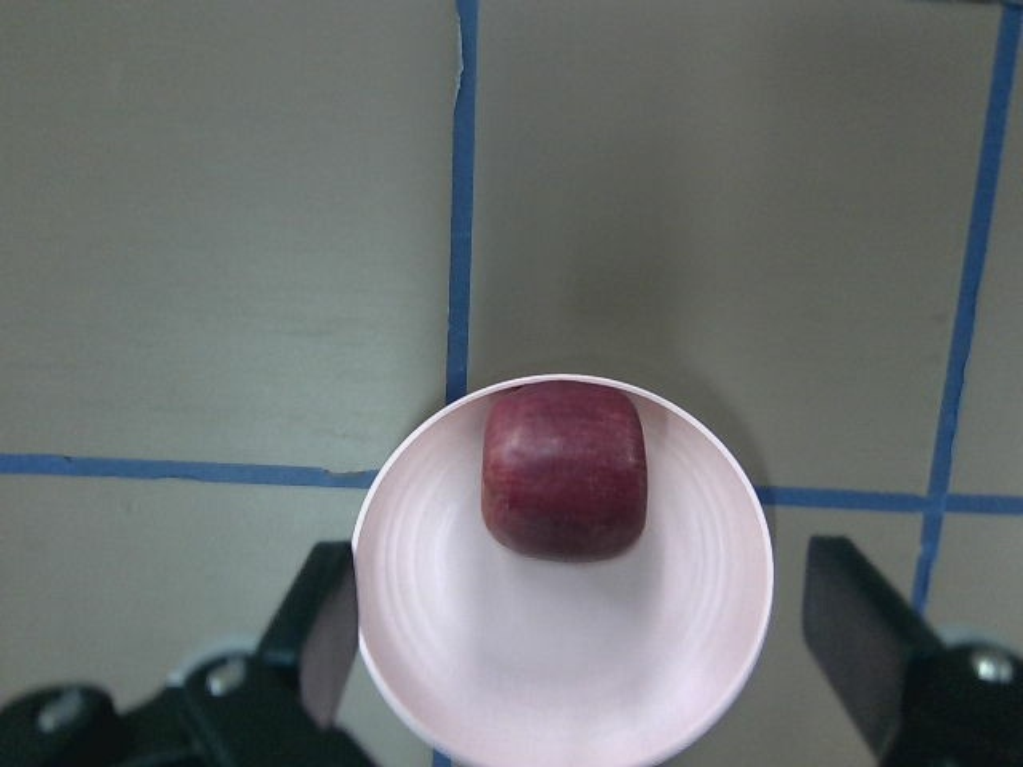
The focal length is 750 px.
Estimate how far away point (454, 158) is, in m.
0.342
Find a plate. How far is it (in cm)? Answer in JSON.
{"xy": [513, 659], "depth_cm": 38.0}
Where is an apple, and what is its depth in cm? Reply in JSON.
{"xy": [563, 440], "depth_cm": 29.0}
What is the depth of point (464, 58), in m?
0.334
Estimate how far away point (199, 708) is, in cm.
9.3
